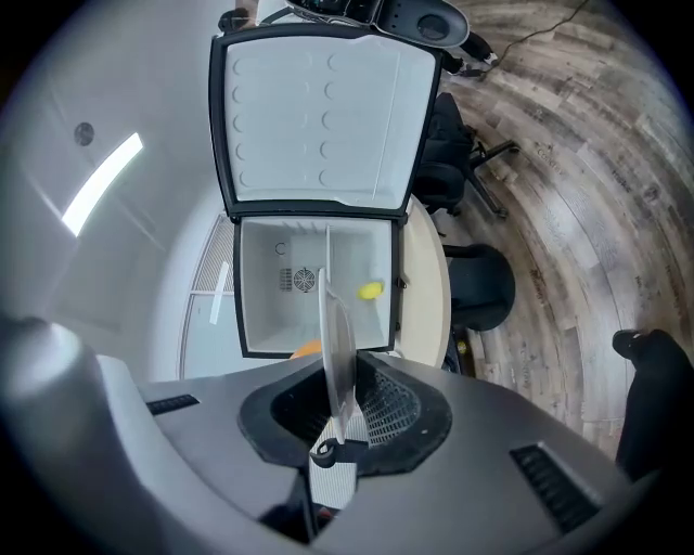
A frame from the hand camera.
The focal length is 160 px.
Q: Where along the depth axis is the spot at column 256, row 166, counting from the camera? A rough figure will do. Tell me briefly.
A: 27 cm or so.
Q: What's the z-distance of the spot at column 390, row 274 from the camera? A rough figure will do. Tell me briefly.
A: About 45 cm from the camera.
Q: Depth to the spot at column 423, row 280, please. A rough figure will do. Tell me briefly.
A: About 36 cm.
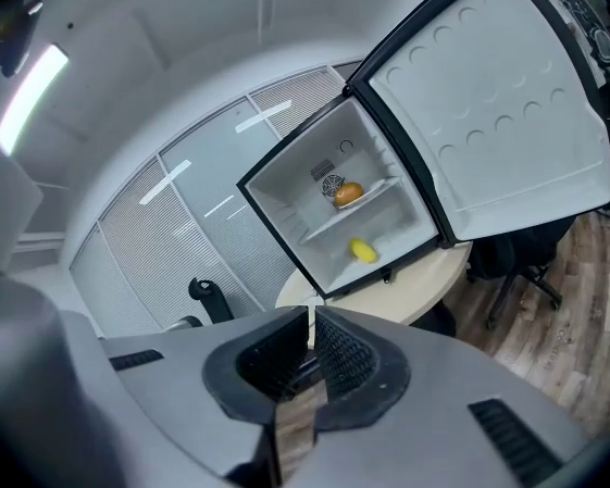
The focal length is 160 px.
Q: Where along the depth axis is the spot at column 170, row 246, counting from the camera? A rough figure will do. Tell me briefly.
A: 127 cm or so.
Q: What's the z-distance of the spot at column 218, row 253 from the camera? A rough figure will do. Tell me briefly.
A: About 134 cm from the camera.
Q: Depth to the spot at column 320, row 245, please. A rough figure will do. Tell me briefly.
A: About 59 cm.
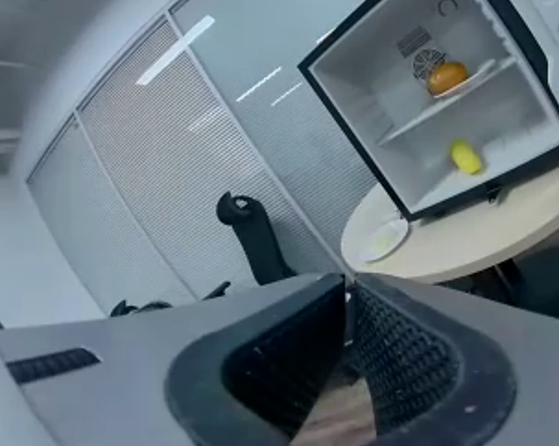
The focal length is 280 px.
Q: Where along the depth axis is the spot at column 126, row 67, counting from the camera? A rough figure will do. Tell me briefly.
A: 170 cm or so.
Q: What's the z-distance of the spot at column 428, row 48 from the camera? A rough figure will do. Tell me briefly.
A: About 49 cm from the camera.
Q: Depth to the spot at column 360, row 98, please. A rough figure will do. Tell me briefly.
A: About 60 cm.
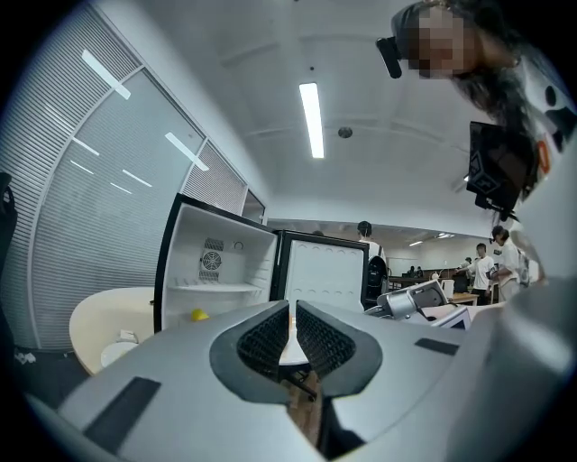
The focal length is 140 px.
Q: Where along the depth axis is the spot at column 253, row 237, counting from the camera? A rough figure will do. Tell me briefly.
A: 58 cm or so.
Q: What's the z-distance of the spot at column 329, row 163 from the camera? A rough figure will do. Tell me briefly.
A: About 269 cm from the camera.
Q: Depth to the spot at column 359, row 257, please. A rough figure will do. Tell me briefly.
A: About 55 cm.
